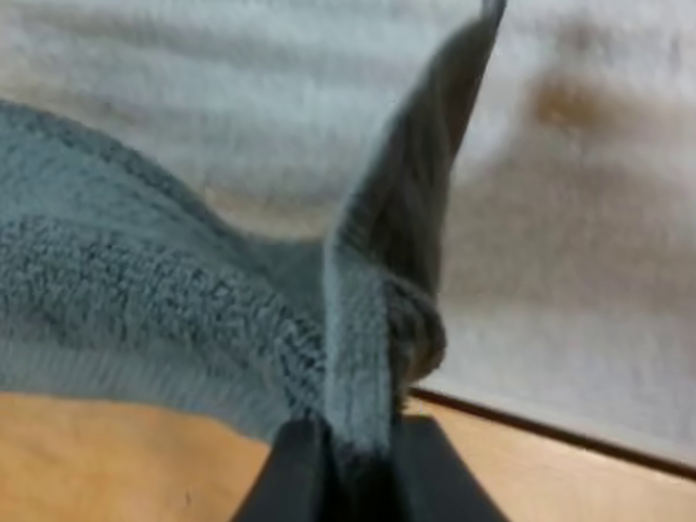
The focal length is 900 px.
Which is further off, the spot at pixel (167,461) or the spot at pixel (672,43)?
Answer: The more distant is the spot at pixel (167,461).
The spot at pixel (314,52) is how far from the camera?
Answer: About 44.3 cm.
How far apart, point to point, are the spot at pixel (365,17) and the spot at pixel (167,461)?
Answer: Roughly 24.7 cm.
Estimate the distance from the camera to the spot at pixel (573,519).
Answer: Estimated at 38.1 cm.
